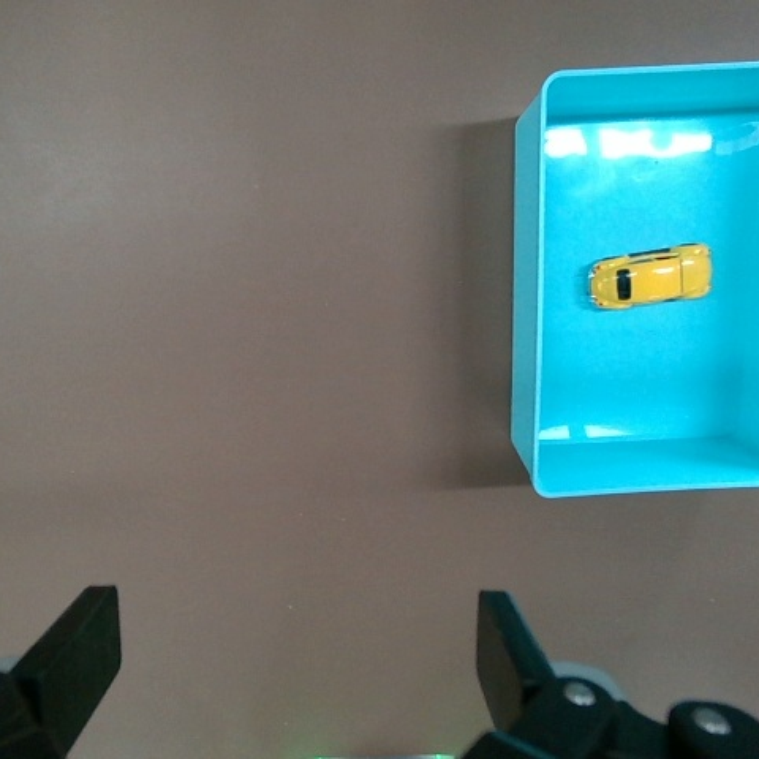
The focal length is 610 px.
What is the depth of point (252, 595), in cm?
62.1
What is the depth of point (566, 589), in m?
0.62
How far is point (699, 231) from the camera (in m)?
0.55
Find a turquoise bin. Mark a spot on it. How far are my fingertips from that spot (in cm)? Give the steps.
Where the fingertips would meet: at (303, 604), depth ~ 16.4 cm
Turquoise bin: at (525, 318), depth ~ 48.9 cm
Ahead = object depth - fingertip depth = 48.9 - 16.4 = 32.5 cm
Right of the fingertips ~ 15.6 cm
Down from the fingertips ~ -11.0 cm
Straight-line distance = sqrt(ahead**2 + right**2 + down**2) = sqrt(32.5**2 + 15.6**2 + (-11.0)**2) = 37.7 cm
